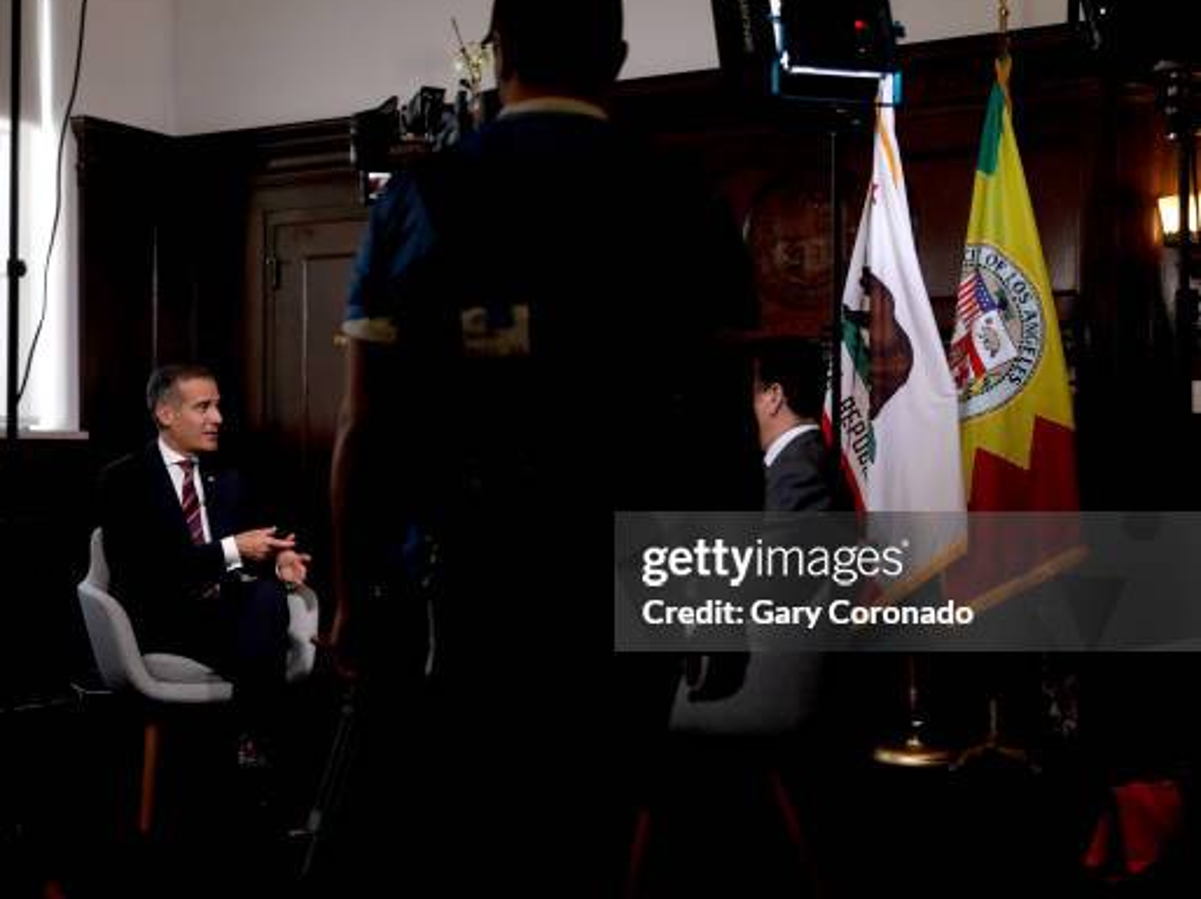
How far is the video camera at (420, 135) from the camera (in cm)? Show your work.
Endpoints: (359, 186), (495, 90)
True size ≈ 42.7 cm
Size in pixels = √((495 − 359)² + (186 − 90)²) = 166 px
Focal length ≈ 1420 px
Depth = focal length × true size ÷ size in pixels = 1420 × 42.7 ÷ 166 = 365.3 cm
